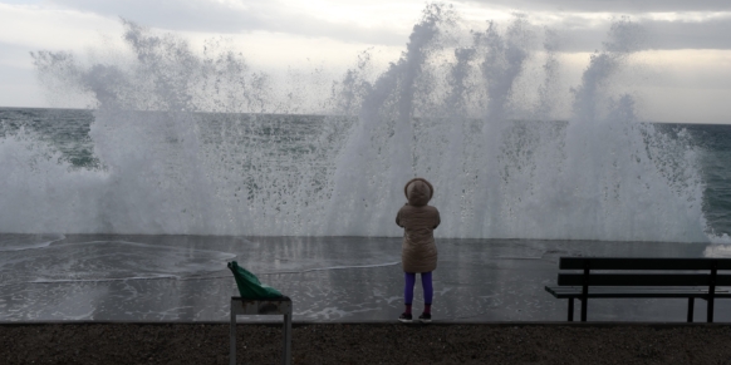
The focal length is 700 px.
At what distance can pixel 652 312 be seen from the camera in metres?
8.00

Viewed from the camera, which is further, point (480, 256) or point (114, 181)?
point (114, 181)

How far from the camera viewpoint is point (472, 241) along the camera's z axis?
14.2 meters

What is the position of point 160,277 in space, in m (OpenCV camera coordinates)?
(-2.77, 1.29, 9.37)

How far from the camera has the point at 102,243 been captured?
12.5m

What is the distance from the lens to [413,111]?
53.9 feet

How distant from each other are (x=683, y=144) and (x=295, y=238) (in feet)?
38.4

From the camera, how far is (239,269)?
14.9ft

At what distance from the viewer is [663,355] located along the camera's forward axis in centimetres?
606

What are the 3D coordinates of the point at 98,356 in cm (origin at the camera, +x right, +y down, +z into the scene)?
(-218, 142, 566)

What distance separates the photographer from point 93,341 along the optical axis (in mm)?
5896

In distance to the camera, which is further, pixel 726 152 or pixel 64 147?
pixel 726 152

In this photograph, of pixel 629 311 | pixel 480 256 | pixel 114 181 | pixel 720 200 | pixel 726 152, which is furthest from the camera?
pixel 726 152

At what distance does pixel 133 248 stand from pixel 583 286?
7908 mm

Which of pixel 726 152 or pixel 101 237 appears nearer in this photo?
pixel 101 237

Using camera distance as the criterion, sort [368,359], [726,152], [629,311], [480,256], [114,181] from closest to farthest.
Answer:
1. [368,359]
2. [629,311]
3. [480,256]
4. [114,181]
5. [726,152]

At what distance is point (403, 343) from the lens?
6096 mm

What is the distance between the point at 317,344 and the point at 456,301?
108 inches

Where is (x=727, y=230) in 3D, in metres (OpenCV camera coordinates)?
(9.68, 1.27, 18.81)

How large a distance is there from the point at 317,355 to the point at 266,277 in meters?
3.89

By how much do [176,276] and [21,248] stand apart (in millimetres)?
3946

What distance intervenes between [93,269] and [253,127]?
9084 mm

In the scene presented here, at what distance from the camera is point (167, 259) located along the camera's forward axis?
432 inches
